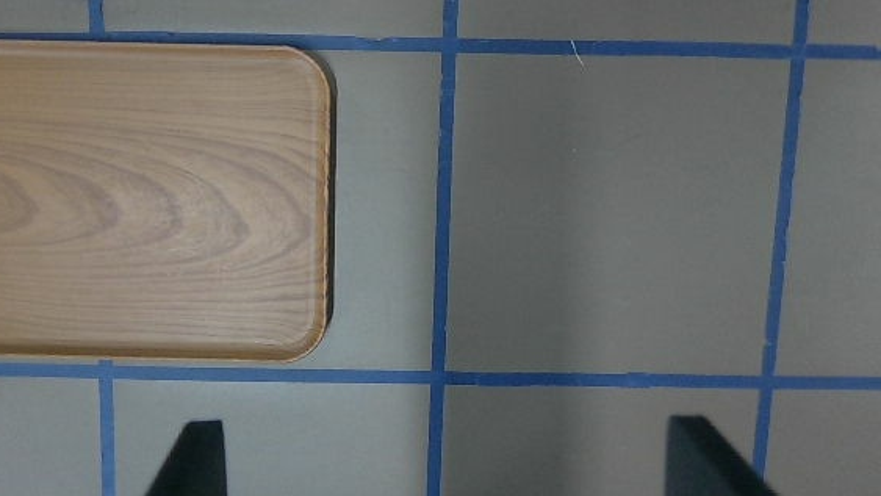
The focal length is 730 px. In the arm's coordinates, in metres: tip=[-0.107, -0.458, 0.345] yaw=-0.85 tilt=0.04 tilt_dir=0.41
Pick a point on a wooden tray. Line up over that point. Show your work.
Wooden tray: pixel (96, 197)
Spot straight below the gripper: (400, 217)
Offset right in the image: about -0.215 m
Offset up in the image: about 0.020 m
Image right, in the arm's axes = (cos(yaw), sin(yaw)) = (cos(-0.85), sin(-0.85)) = (0.660, -0.751)
Image up, in the arm's axes = (-sin(yaw), cos(yaw)) = (0.751, 0.660)
Move = offset right * image right + offset up * image up = -0.215 * (0.660, -0.751) + 0.020 * (0.751, 0.660) = (-0.127, 0.175) m
New position = tip + move = (-0.107, -0.458) + (-0.127, 0.175) = (-0.234, -0.283) m
Distance to move = sqrt((-0.127)^2 + 0.175^2) = 0.216 m
Lined up to begin with (within 0.02 m)? 0.216 >= 0.02, so no
